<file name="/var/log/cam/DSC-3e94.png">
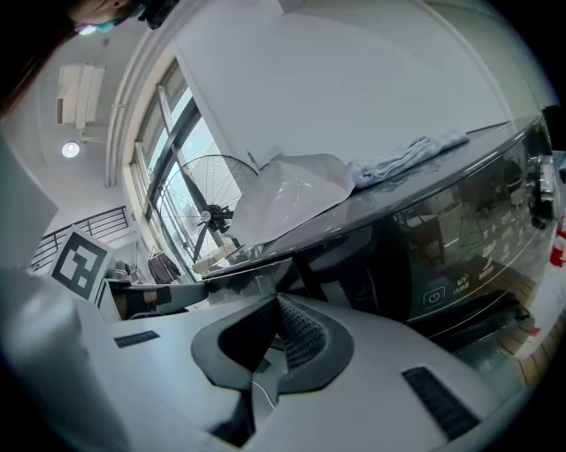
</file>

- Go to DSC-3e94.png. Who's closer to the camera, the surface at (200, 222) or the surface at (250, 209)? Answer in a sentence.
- Checking the surface at (200, 222) against the surface at (250, 209), the one with less depth is the surface at (250, 209).
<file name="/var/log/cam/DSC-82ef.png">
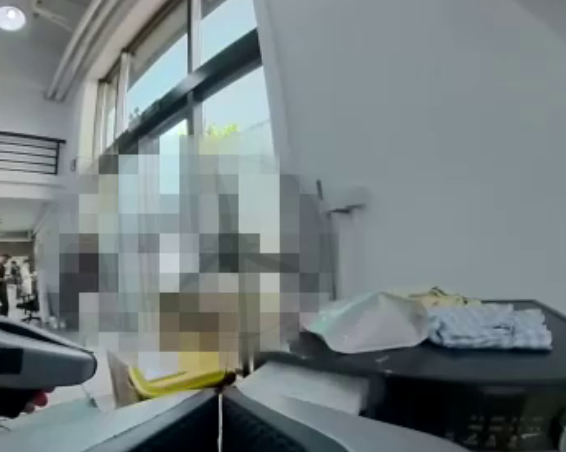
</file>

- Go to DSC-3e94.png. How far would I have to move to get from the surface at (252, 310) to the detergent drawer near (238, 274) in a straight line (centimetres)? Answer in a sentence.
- As the crow flies, the surface at (252, 310) to the detergent drawer near (238, 274) is 6.0 cm.
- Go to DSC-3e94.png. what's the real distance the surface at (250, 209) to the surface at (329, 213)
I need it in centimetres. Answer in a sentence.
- The surface at (250, 209) and the surface at (329, 213) are 8.8 cm apart.
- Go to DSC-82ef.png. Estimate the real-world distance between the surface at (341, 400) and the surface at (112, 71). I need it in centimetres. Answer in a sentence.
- Between the surface at (341, 400) and the surface at (112, 71), the distance is 539.1 cm.
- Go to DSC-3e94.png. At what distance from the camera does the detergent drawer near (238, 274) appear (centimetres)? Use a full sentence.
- The camera's distance to the detergent drawer near (238, 274) comes out to 13.1 cm.
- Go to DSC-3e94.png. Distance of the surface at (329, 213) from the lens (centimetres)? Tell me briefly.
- The scene depth at the surface at (329, 213) is 13.9 cm.
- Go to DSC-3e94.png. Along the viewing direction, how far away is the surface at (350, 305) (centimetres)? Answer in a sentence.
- Measured from the camera, the surface at (350, 305) is 9.6 cm away.
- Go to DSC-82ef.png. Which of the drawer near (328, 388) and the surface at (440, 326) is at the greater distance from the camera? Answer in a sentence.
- Seen from the camera, of the drawer near (328, 388) and the surface at (440, 326) the further one is the surface at (440, 326).
